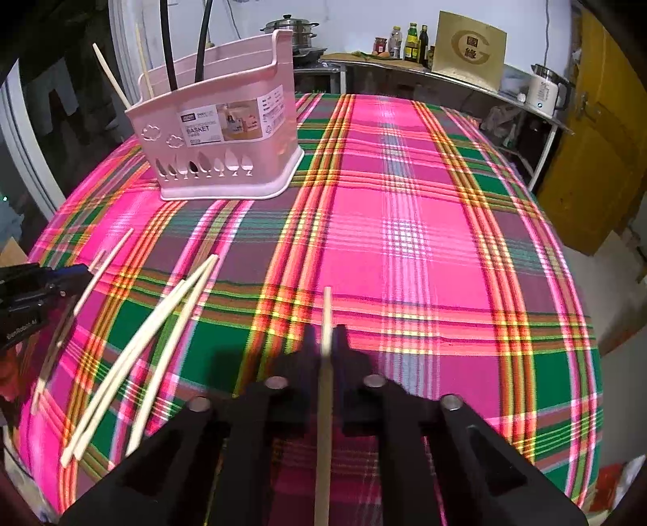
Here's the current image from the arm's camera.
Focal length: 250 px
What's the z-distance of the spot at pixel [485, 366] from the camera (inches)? 4.3 in
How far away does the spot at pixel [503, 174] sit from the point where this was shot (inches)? 8.7 in
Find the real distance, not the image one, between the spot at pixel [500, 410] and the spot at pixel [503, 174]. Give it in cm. 25.9 cm
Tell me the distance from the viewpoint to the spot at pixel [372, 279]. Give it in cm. 14.7 cm
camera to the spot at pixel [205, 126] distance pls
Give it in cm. 15.2 cm
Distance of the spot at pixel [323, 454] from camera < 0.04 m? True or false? false
